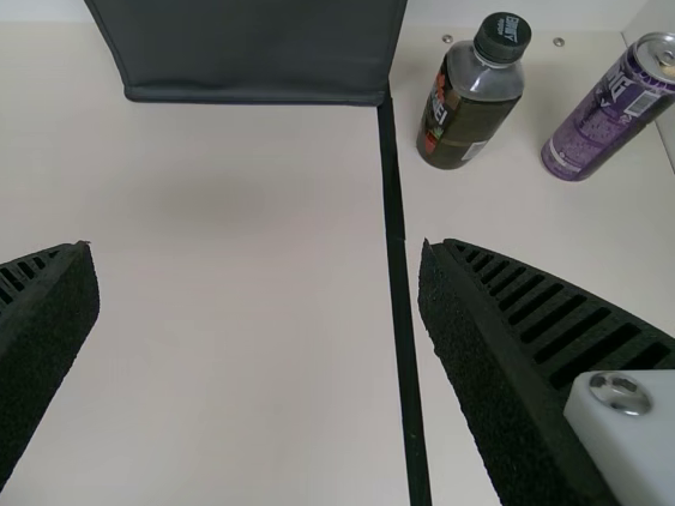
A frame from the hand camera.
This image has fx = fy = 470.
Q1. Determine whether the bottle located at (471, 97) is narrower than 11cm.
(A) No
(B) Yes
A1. B

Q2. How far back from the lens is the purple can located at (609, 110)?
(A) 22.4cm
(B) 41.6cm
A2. B

